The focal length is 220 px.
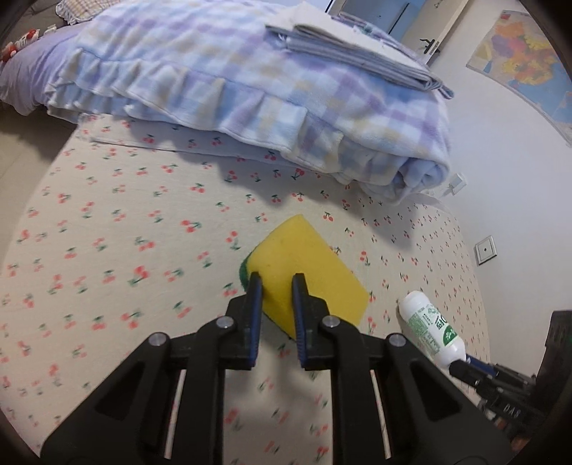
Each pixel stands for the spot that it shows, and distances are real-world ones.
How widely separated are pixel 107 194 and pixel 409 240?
1.322ft

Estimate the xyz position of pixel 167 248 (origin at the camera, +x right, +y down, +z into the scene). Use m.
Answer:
(-0.094, 0.020, 0.171)

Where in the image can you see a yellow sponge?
[304, 265]

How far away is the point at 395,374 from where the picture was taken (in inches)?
1.89

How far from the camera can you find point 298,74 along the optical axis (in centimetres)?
18.6

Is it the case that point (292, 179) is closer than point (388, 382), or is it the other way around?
point (388, 382)

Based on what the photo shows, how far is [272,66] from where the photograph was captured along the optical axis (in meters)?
0.183

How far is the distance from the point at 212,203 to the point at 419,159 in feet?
0.763

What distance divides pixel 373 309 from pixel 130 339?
0.762 ft

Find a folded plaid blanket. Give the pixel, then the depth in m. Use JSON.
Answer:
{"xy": [250, 82], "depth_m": 0.185}

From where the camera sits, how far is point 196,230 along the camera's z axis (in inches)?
7.50

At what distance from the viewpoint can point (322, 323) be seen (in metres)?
0.074

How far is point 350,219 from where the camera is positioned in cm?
27.2

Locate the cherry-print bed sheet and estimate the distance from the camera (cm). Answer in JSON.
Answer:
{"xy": [107, 233], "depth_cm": 15.3}

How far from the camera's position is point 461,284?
0.999ft

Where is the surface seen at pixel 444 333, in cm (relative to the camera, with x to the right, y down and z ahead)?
(18.3, 11.8, 16.7)

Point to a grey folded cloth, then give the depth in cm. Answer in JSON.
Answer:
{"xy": [358, 54], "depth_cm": 17.4}

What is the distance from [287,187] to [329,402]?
0.775ft

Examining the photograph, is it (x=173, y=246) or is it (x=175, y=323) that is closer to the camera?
(x=175, y=323)

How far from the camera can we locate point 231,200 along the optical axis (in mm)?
222
